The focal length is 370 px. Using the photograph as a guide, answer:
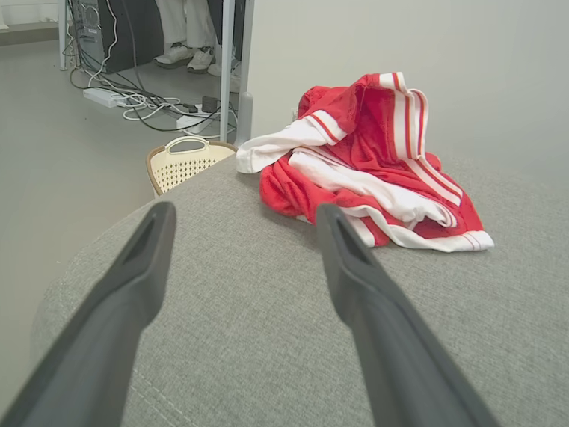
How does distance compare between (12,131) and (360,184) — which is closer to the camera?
(360,184)

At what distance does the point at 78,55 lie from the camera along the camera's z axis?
1867 millimetres

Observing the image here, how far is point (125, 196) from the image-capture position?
1.044 m

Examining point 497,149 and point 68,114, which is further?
point 68,114

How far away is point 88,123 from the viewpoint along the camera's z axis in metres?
1.413

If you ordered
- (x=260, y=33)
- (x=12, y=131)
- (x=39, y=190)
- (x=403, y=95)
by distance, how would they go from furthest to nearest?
(x=12, y=131), (x=39, y=190), (x=260, y=33), (x=403, y=95)

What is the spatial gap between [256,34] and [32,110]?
116.6cm

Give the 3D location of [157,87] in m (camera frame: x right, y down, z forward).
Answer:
(-0.661, -0.656, 1.833)

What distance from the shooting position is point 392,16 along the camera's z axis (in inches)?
29.85

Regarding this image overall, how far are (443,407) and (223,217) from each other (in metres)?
0.289

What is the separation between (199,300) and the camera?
0.866ft

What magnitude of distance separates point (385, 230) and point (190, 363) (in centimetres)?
17.4

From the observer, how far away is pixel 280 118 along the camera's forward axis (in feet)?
3.368

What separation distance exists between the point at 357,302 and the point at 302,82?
0.934 meters

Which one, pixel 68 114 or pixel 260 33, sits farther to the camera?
pixel 68 114

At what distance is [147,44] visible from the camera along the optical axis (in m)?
2.066

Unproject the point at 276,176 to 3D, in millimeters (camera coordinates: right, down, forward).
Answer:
(-8, -35, 336)

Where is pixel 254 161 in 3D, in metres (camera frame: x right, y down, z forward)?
(-0.030, -0.052, 0.361)

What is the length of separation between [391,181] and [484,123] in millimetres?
547

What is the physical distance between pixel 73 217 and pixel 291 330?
91.2cm

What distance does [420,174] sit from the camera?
0.356 meters

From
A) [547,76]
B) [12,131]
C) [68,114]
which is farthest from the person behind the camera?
[68,114]

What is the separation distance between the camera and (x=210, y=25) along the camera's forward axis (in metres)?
2.069
